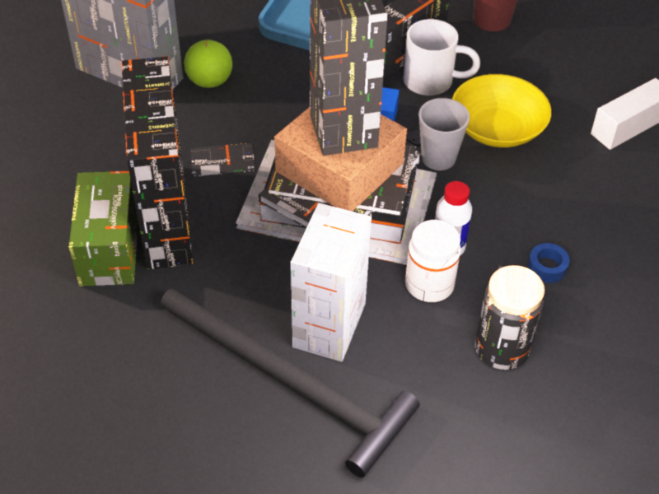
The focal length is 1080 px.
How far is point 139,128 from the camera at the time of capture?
4.087 ft

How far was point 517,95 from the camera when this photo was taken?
5.096 ft

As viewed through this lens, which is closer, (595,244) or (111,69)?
(595,244)

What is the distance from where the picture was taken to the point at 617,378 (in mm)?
1271

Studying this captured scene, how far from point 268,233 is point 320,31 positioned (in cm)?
31.3

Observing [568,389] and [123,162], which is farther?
[123,162]

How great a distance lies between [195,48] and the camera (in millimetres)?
1547

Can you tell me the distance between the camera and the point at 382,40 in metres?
1.196

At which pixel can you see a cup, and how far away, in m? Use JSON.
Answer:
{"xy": [439, 142], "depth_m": 1.434}

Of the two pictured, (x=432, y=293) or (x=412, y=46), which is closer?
(x=432, y=293)

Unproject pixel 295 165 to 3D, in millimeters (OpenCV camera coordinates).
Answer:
(-43, -102, 1347)

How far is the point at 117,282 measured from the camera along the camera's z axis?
1346 mm

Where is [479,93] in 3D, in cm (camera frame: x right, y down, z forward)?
(21.7, -22.2, 155.6)

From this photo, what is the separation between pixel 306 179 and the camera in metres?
1.352

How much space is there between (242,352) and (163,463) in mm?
159

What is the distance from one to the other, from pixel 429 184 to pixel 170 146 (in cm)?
38.9

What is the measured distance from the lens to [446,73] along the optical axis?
1559 millimetres

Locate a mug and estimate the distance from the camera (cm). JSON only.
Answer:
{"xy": [434, 65], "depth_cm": 153.7}

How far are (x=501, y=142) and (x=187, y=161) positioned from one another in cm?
43.1
